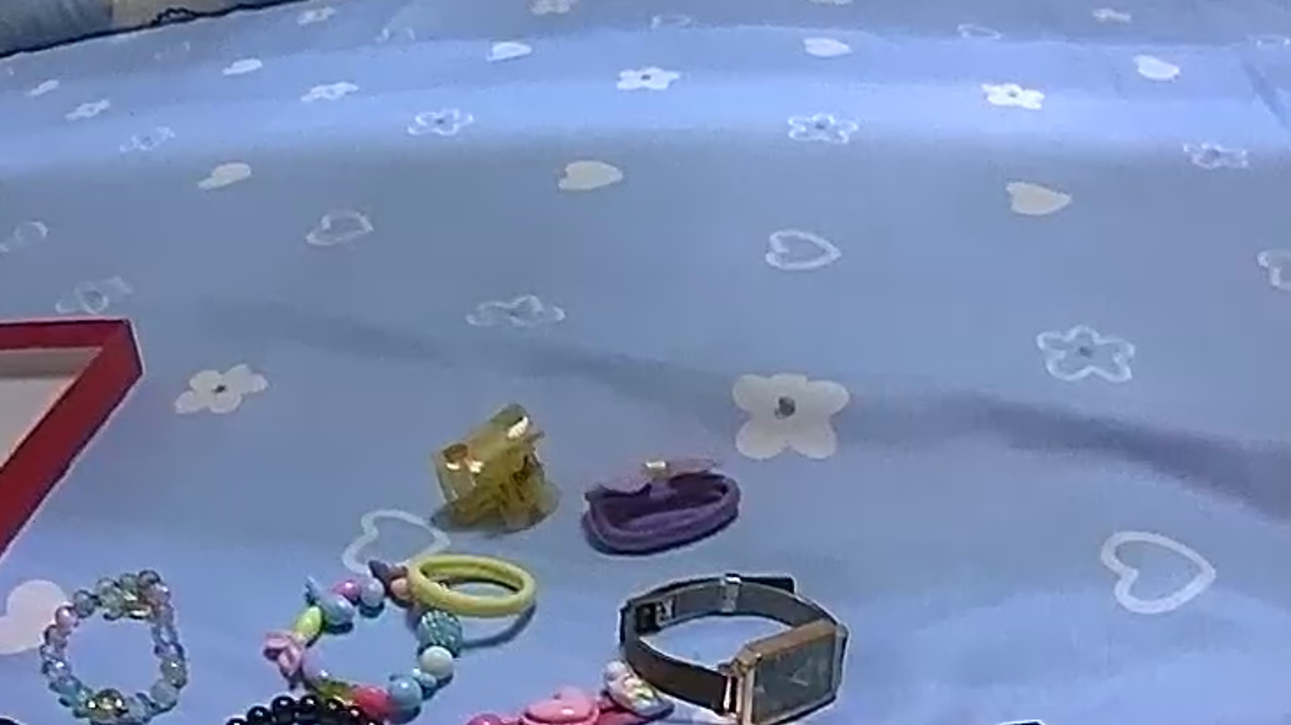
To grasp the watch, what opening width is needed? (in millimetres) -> 62 mm
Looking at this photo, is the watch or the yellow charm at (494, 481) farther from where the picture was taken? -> the yellow charm
